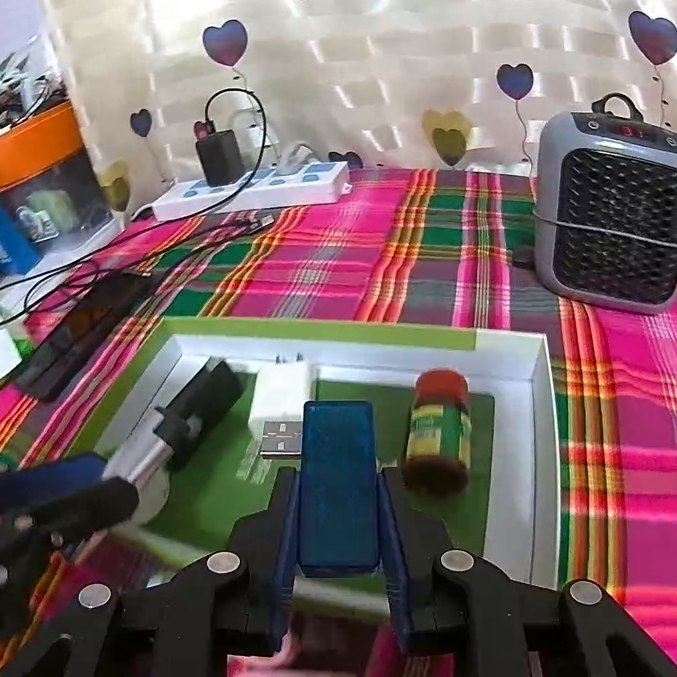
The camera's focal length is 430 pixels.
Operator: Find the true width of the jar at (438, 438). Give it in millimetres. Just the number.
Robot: 28
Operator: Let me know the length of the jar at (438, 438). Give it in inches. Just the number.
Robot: 2.4
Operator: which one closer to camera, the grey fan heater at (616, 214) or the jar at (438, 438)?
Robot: jar
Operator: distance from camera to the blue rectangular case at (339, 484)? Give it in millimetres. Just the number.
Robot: 114
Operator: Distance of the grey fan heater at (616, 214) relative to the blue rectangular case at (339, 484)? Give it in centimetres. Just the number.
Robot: 23.3
